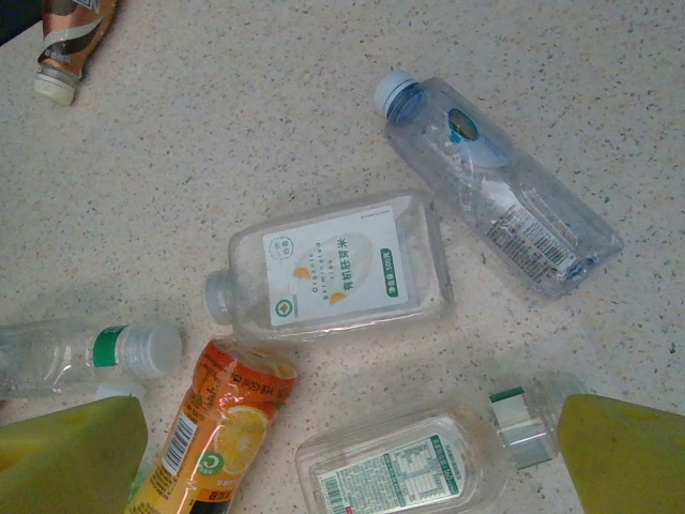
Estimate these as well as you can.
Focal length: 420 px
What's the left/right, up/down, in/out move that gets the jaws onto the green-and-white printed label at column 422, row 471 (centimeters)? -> In the tool frame, the green-and-white printed label at column 422, row 471 is offset from the fingertips by 3.8 centimetres right, 11.9 centimetres down and 7.6 centimetres forward.
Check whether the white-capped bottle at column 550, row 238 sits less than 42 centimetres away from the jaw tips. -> yes
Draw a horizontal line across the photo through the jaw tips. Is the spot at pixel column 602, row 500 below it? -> Yes.
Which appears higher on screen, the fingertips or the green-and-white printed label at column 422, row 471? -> In the frame, the fingertips appear higher than the green-and-white printed label at column 422, row 471.
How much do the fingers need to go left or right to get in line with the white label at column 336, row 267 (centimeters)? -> The lateral move that lines the hand up with the white label at column 336, row 267 is 0.7 centimetres left.
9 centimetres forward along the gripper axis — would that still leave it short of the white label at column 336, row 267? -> yes
